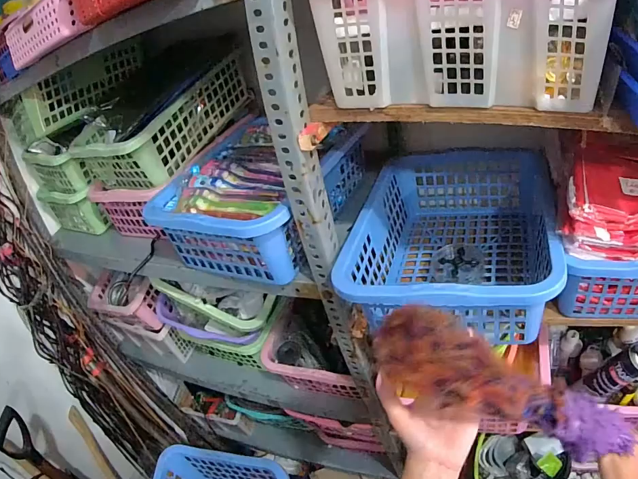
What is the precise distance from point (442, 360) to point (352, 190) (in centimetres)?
57.6

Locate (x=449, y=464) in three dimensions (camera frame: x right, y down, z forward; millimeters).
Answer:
(111, 222, 350)

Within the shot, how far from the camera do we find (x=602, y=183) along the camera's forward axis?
50.1 cm

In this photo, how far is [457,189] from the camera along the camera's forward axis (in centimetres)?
81.0

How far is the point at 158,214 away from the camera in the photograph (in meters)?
0.678

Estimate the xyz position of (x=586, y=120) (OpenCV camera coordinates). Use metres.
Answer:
(0.278, -0.131, 0.363)

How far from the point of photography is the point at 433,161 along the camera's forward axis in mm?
816

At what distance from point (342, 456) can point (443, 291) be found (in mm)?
1156

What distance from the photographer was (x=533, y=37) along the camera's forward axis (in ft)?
1.106

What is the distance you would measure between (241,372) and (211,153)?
0.599 m

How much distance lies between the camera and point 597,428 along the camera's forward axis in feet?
1.055

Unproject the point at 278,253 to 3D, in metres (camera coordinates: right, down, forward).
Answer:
(-0.062, 0.021, 0.622)

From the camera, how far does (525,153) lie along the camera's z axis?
2.447ft

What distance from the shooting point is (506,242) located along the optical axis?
72.8 cm

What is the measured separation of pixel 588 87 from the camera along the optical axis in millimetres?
341

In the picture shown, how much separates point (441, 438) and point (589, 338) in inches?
25.95
